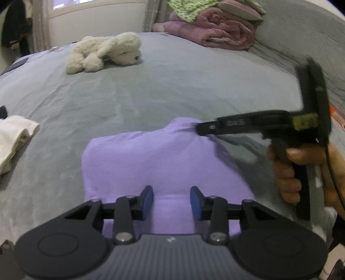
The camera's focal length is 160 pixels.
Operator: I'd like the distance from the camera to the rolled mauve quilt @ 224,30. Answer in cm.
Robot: Somewhere near 80.3 centimeters.
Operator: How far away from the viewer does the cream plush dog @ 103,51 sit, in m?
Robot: I'd say 0.400 meters.
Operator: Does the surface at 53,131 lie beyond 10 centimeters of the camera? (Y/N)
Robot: Y.
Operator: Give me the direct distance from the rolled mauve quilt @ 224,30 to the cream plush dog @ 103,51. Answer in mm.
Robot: My estimate is 850 millimeters.
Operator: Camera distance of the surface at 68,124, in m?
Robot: Roughly 0.243 meters from the viewpoint.
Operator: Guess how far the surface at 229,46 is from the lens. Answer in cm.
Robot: Roughly 87.9 centimeters.
